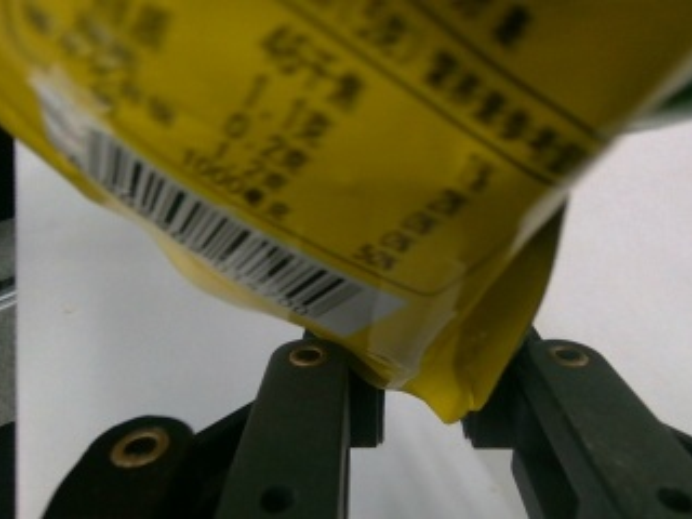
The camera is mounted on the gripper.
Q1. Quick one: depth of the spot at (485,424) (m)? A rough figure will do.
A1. About 0.08 m from the camera.

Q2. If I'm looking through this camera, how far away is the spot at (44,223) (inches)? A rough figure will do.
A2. Somewhere near 9 in.

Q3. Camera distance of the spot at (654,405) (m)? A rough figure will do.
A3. Maybe 0.12 m.

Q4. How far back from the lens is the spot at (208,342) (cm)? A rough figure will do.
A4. Estimated at 16 cm.

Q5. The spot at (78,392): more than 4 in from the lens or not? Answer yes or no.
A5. yes

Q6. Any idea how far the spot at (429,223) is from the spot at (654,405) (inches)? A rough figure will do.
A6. Around 5 in, point to point.

